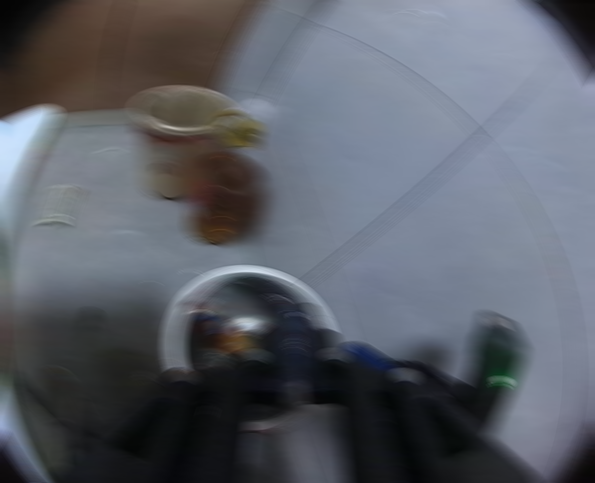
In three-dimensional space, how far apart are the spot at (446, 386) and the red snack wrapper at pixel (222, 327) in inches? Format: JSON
{"result_in": 15.3}
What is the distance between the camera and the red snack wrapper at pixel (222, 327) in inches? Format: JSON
{"result_in": 16.3}
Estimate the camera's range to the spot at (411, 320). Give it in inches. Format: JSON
{"result_in": 9.7}
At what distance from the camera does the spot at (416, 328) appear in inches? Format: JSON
{"result_in": 9.4}
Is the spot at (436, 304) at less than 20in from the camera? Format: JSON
{"result": true}
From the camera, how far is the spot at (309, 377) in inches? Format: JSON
{"result_in": 2.9}
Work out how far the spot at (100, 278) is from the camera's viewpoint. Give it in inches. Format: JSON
{"result_in": 16.4}
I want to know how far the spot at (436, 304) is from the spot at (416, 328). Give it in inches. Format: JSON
{"result_in": 1.6}
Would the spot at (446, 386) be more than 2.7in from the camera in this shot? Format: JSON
{"result": true}
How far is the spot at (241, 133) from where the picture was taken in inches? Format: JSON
{"result_in": 15.6}
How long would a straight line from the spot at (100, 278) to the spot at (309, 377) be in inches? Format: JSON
{"result_in": 23.6}
